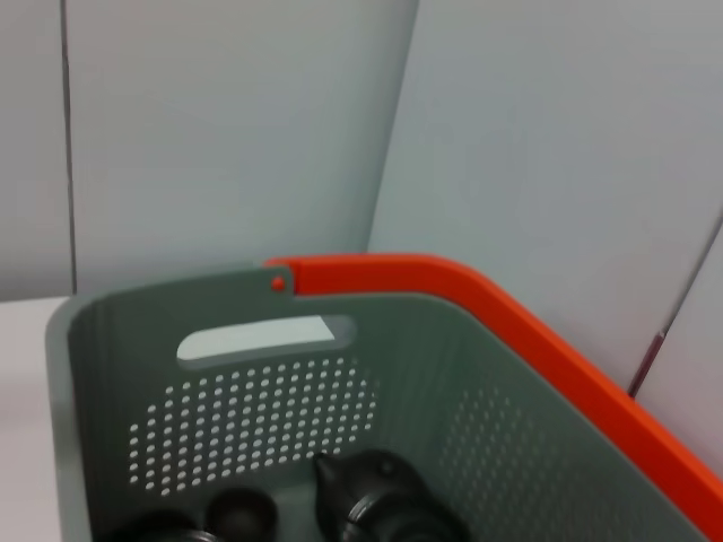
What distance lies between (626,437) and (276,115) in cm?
43.9

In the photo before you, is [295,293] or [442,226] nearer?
[295,293]

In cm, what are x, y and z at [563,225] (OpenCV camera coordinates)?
(12.5, -3.2, 44.1)

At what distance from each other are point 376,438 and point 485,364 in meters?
0.111

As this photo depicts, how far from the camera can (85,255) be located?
0.652m

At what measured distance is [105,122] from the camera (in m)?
0.590

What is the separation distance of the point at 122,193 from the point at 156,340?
11.91 inches

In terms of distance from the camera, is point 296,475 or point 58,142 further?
point 58,142

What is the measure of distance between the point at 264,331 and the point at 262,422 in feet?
0.661

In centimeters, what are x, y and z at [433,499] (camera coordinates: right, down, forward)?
(4.1, 14.2, 43.2)

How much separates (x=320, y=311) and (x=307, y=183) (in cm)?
30.4

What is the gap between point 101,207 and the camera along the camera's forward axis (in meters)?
0.632

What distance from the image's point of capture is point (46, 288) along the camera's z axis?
654 millimetres

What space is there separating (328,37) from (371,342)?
316 millimetres

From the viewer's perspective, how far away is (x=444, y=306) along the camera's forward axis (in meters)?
0.443

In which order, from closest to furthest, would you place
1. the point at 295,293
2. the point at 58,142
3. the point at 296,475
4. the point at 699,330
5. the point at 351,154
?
1. the point at 699,330
2. the point at 295,293
3. the point at 296,475
4. the point at 58,142
5. the point at 351,154

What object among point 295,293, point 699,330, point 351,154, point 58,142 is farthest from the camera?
point 351,154

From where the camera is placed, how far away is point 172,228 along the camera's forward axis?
673 millimetres

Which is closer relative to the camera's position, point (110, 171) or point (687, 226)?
point (687, 226)

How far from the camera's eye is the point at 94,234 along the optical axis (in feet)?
2.114

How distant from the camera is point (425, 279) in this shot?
0.438 meters

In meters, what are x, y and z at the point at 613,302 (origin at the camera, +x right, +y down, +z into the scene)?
(0.143, 0.016, 0.401)

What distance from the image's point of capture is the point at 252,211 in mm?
696
